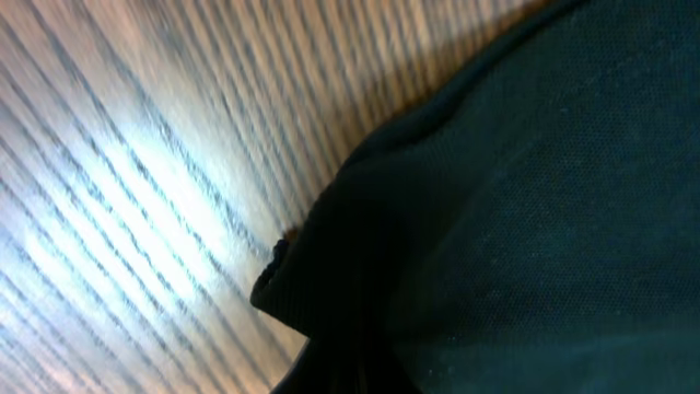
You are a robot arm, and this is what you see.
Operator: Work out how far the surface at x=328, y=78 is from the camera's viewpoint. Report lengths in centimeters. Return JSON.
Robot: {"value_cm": 7.7}
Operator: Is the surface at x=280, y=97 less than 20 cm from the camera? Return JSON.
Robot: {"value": true}
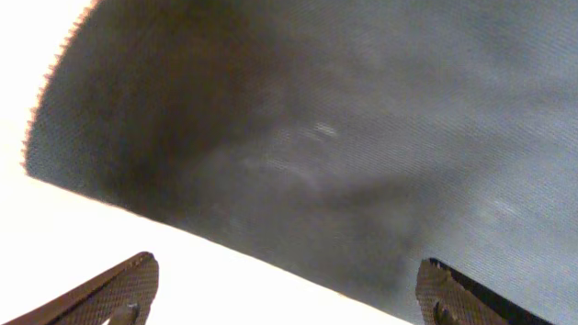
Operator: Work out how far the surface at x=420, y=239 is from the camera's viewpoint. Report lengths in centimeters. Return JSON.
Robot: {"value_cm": 11.2}
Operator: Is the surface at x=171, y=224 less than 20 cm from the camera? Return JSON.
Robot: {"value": true}
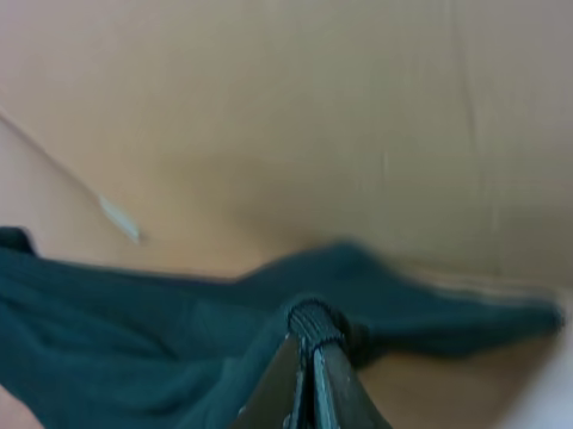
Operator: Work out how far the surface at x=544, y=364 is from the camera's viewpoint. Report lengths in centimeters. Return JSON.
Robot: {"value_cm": 43.8}
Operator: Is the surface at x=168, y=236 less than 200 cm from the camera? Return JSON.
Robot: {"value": true}
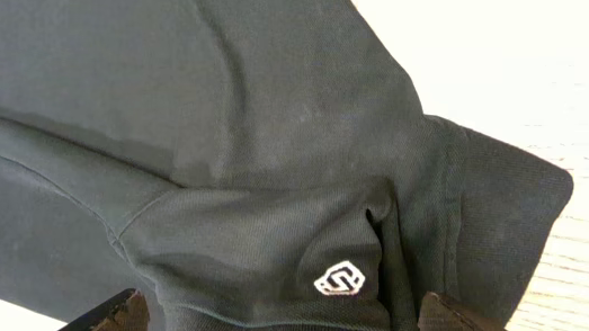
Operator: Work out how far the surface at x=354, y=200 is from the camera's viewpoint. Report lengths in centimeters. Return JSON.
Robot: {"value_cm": 18.5}
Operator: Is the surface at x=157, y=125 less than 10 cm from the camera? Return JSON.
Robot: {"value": false}
